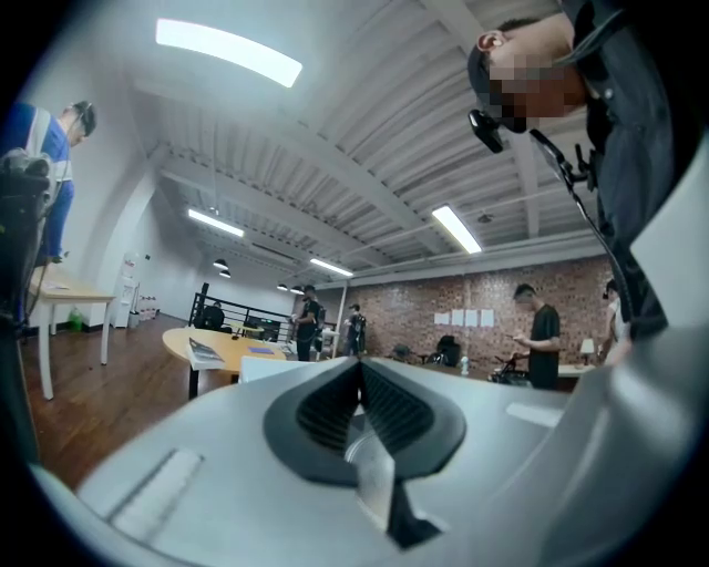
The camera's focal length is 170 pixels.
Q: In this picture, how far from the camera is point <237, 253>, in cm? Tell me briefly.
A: Point <237, 253> sits 397.1 centimetres from the camera.
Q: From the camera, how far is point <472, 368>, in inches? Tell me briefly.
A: The depth of point <472, 368> is 82.3 inches.
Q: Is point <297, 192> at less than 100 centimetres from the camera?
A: No.
